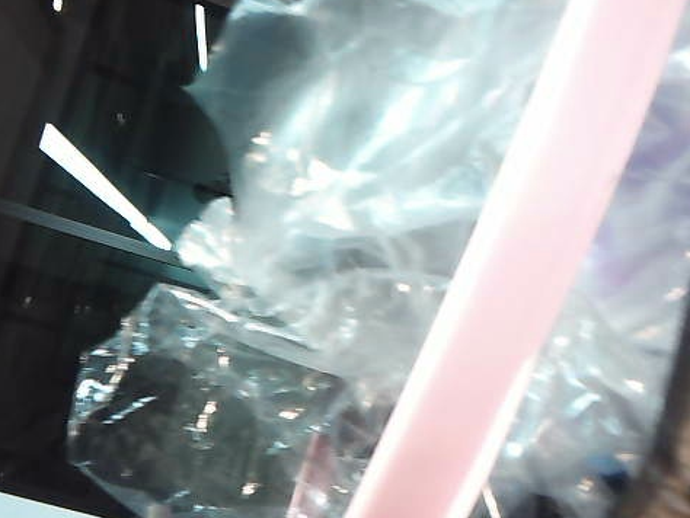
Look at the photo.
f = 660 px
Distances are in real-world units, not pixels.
The spot at pixel x=569, y=98 lies at a distance from the spot at pixel x=35, y=440 of about 3.4 m.
The camera depth at the spot at pixel x=35, y=440 is 3.0 m.
From the camera's viewpoint, the closer of the spot at pixel x=569, y=98 and the spot at pixel x=380, y=72 is the spot at pixel x=569, y=98.
In terms of distance to the camera, between the spot at pixel x=254, y=15 and the spot at pixel x=31, y=300 the larger belongs to the spot at pixel x=31, y=300.
Relative to the camera, the spot at pixel x=22, y=338 sits at a depth of 3.0 m.
The distance separating the spot at pixel x=380, y=72 and the spot at pixel x=101, y=245 is roughly 2.9 m.
The distance between the lens and the spot at pixel x=101, y=245 is 2.8 m.
